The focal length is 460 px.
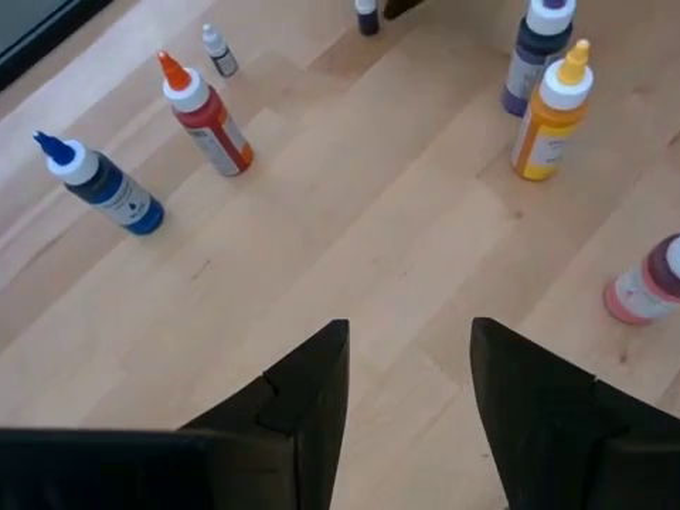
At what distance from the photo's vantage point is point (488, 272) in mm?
329

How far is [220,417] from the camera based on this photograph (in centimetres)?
6.3

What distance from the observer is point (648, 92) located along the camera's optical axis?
358 mm

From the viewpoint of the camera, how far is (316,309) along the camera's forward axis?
340mm

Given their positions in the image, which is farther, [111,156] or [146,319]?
[111,156]

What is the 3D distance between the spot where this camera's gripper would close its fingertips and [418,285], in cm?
22.9

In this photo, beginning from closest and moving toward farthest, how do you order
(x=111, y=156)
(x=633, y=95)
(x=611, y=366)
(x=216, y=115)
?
(x=611, y=366) < (x=216, y=115) < (x=633, y=95) < (x=111, y=156)

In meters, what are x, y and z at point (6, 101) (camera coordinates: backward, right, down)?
(-0.466, -0.334, -0.154)

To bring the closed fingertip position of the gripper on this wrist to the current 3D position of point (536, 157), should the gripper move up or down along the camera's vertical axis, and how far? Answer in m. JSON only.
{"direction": "up", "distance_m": 0.089}

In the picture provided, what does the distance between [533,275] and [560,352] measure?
0.056 m

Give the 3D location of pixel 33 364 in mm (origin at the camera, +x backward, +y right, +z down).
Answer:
(-361, -240, 86)

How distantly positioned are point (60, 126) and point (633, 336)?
1.697 feet

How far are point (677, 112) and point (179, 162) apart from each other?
411 mm

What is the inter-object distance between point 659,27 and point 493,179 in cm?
20.2

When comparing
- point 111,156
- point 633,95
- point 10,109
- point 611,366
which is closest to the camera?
point 611,366

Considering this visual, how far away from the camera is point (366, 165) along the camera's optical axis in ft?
1.233

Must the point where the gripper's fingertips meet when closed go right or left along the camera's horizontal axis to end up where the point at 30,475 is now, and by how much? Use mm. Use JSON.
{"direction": "left", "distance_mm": 37}

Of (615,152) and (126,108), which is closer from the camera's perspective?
(615,152)

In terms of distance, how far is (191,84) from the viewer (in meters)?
0.309

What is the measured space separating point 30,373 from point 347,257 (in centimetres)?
26.3

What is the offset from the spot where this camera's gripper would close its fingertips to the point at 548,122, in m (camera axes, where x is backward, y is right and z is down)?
(-0.176, 0.118, -0.104)

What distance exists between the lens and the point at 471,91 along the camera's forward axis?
38.4cm

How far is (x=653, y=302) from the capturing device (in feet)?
0.852

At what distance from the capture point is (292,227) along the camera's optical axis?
0.367 meters

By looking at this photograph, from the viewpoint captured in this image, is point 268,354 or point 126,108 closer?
point 268,354

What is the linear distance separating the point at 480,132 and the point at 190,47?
11.53 inches

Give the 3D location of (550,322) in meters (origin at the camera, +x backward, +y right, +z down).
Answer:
(-0.310, 0.145, 0.046)
